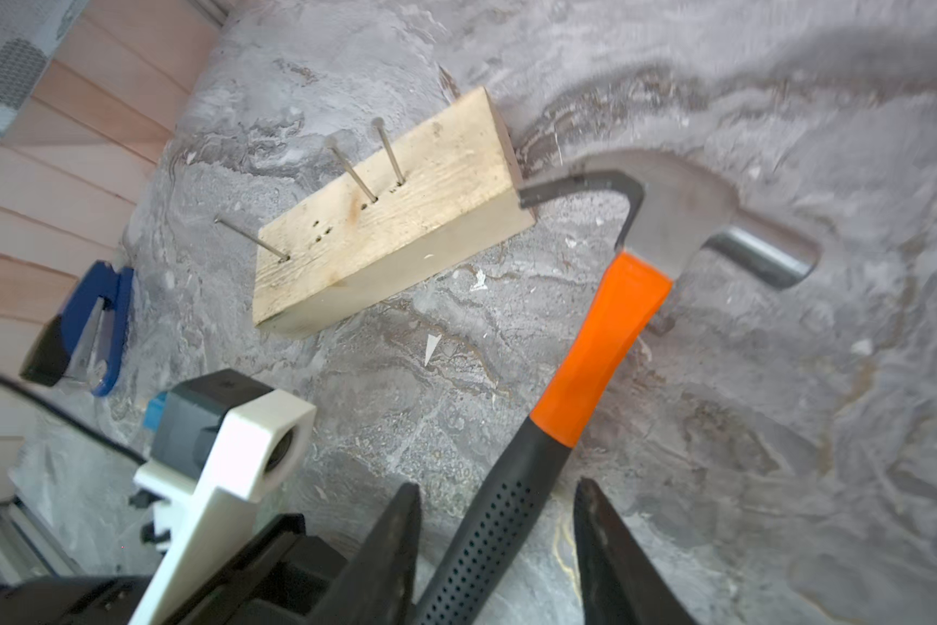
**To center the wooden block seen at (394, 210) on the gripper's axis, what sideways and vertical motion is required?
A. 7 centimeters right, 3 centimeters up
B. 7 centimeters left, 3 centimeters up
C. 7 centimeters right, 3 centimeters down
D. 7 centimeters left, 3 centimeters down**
B

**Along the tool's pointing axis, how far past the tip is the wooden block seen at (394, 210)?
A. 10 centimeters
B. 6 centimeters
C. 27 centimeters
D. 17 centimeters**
D

